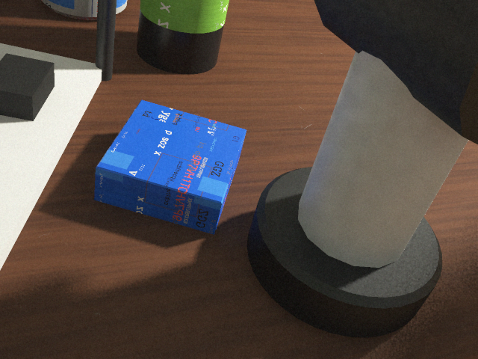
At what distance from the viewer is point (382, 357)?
0.973ft

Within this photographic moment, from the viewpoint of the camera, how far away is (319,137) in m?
0.450

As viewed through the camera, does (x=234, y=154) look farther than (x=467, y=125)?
Yes

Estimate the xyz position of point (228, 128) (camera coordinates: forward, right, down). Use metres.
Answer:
(0.383, -0.007, -0.036)

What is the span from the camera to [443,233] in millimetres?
388

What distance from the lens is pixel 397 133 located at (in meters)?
0.243

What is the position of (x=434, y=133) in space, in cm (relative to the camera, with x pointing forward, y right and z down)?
(24.0, 8.6, -2.0)

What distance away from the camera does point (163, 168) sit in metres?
0.336

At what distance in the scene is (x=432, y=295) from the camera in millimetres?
340

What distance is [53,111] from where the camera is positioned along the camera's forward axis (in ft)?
1.267

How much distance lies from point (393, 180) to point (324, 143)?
4.6cm

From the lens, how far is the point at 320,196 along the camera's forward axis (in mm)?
290

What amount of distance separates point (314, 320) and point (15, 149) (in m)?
0.215

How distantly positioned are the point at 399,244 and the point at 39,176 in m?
0.216

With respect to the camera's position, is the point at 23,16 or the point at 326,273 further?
the point at 23,16

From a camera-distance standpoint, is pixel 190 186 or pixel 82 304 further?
pixel 190 186

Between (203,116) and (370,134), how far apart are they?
8.29 inches
